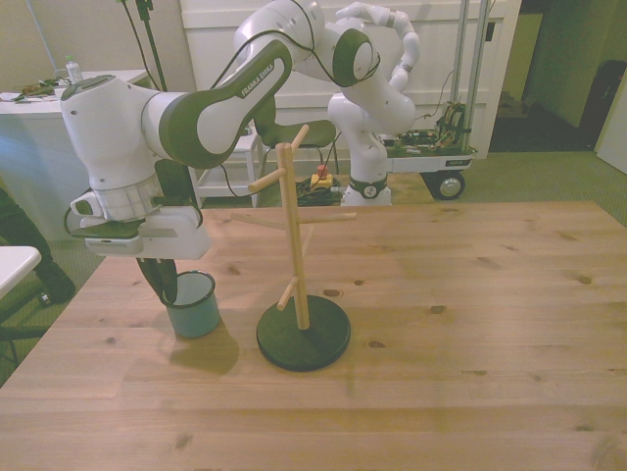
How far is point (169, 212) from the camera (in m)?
0.531
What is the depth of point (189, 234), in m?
0.534
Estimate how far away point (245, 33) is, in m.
0.595
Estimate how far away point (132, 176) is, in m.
0.503
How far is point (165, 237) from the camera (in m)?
0.550
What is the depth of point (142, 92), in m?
0.512
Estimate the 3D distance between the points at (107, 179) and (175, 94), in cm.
14.2
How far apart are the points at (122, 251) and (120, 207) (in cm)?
10.5
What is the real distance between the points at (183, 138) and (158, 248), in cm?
18.3
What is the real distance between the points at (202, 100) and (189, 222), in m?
0.164
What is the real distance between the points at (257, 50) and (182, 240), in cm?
29.8
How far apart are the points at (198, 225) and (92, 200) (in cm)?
14.4
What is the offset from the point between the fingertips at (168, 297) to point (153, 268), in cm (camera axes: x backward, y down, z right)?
3.2, -5.3, -1.3
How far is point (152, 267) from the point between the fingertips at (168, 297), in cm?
6.6
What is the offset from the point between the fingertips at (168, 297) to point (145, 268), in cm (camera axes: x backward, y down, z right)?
3.8, -5.3, -2.3
